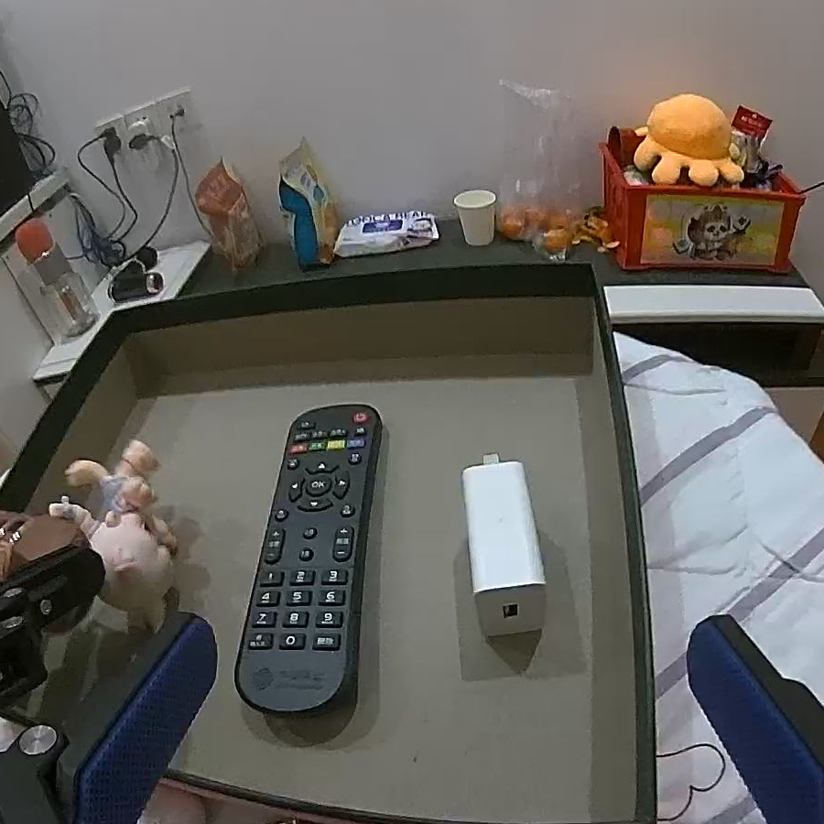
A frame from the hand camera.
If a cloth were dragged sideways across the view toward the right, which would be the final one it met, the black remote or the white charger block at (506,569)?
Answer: the white charger block
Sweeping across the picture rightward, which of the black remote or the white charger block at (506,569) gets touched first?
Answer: the black remote
